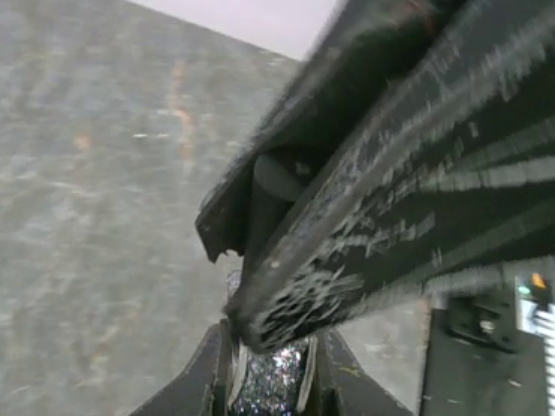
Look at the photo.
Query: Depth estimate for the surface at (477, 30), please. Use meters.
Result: Roughly 0.075 meters.
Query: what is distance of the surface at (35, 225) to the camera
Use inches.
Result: The surface at (35, 225) sits about 19.9 inches away.
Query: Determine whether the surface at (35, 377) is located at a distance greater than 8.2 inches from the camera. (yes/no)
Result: yes
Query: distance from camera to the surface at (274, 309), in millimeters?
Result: Maybe 100 millimeters.
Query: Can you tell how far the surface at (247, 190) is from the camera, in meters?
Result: Maybe 0.103 meters.
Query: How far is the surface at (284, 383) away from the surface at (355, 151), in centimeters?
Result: Just about 5.1 centimeters.
